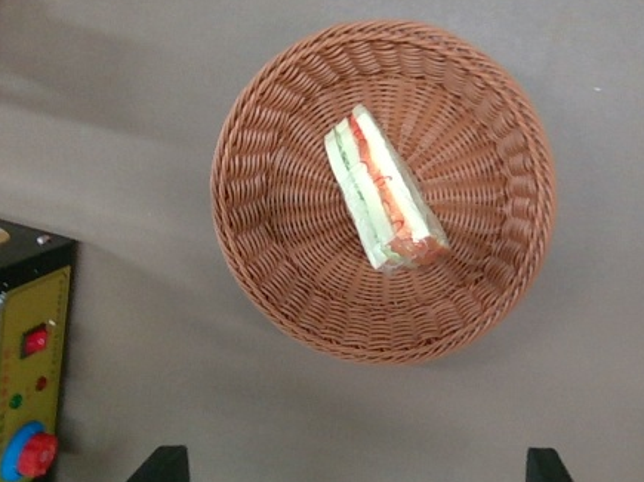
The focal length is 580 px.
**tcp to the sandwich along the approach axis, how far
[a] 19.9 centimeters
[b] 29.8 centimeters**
b

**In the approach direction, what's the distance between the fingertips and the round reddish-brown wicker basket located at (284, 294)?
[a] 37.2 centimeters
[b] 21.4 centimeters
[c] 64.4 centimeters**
a

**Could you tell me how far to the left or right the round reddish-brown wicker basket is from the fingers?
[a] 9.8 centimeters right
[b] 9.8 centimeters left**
b

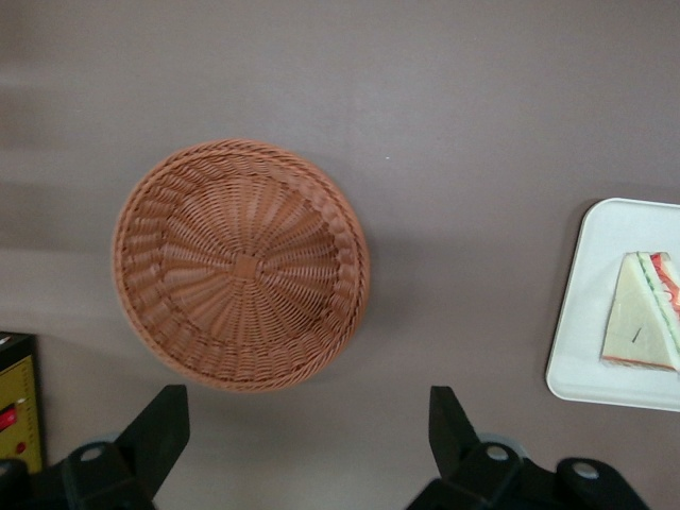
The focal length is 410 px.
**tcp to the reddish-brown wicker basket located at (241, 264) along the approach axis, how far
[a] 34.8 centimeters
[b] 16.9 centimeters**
a

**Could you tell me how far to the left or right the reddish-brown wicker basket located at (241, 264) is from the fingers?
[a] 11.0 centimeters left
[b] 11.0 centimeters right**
a

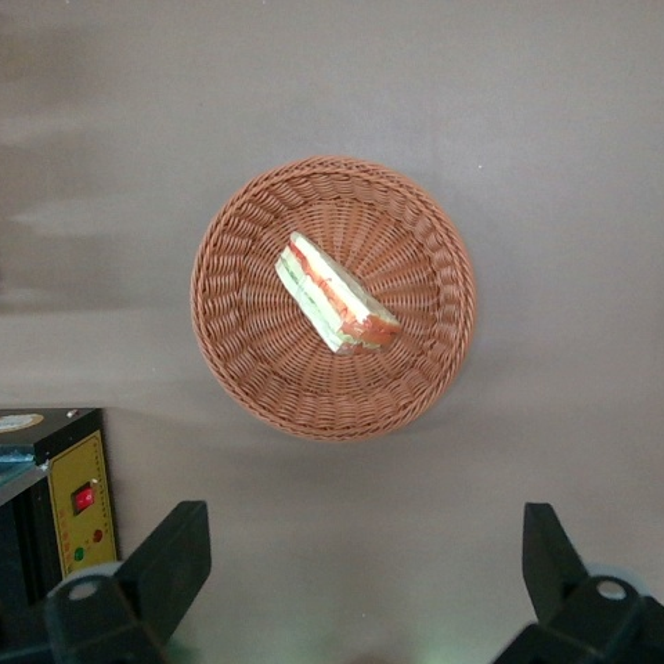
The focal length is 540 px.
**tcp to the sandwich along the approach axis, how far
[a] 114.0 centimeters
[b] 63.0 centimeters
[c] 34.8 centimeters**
c

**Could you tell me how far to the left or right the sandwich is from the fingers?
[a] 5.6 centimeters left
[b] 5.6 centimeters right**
a

